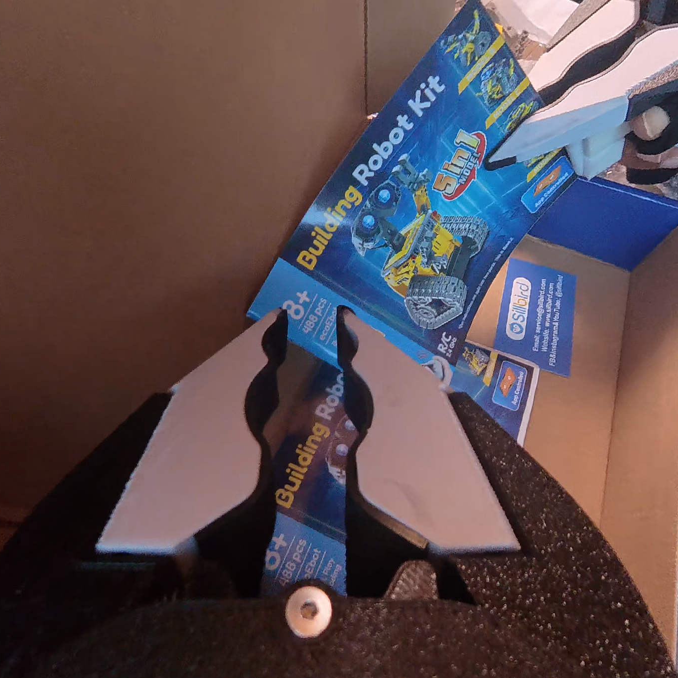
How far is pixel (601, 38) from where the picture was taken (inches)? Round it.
Maybe 9 inches.
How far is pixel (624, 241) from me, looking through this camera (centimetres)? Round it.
Close to 30 centimetres.
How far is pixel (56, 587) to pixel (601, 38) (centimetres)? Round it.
Just about 31 centimetres.
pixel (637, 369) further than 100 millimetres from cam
yep
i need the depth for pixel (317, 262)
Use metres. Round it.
I'd estimate 0.22 metres.
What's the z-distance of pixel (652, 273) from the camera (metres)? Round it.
I'd say 0.28 metres.
